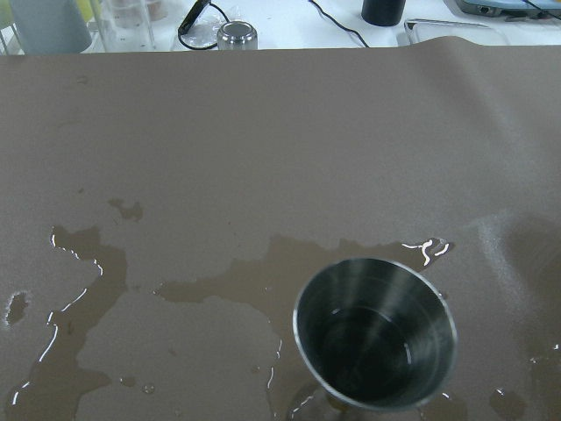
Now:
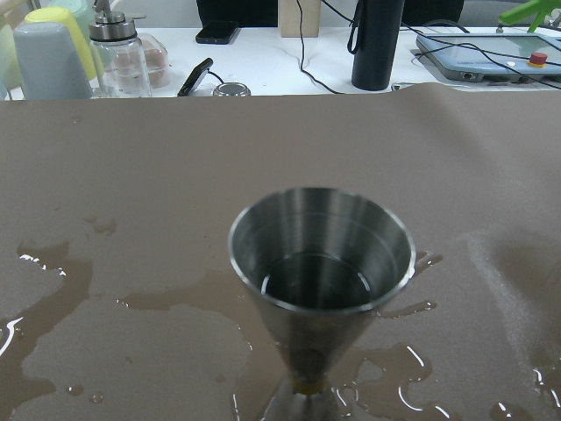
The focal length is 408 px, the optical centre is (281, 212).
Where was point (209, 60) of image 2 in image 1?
out of view
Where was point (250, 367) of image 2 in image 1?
[281, 358]
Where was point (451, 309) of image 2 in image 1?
[460, 300]
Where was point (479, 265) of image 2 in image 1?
[487, 254]
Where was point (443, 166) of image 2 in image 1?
[459, 140]
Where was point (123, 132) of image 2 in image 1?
[133, 97]
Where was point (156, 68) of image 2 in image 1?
[153, 1]
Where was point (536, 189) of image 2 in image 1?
[548, 168]
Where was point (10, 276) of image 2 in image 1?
[49, 267]
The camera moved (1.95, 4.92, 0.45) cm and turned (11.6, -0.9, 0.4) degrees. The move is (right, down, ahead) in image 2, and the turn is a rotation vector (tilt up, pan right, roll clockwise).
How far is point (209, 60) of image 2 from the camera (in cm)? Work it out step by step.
Match in image 1: out of view, so can't triangulate
Depth ≈ 67.3 cm
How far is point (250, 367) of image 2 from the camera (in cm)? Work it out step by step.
Match in image 1: (281, 358)
Lens distortion: small
Without the rotation = (281, 358) rotated by (-11.6, 0.9, -0.4) degrees = (289, 460)
Shift in y = 460 - 367 = 93 px
Pixels from centre = 460 - 212 = 248 px
Depth = (focal length × move down - pixels from centre × move ahead) / shift = (408 × 4.92 - 248 × 0.45) / 93 = (2007.36 - 111.6) / 93 = 1895.76 / 93 = 20.4 cm
